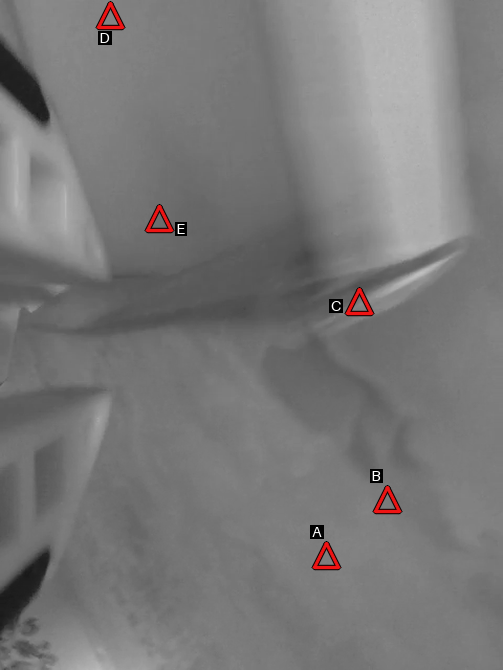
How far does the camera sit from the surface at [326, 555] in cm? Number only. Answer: 12
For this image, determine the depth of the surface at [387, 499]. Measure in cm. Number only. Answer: 9
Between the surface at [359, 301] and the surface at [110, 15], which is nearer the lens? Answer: surface at [359, 301]
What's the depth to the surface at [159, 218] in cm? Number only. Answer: 12
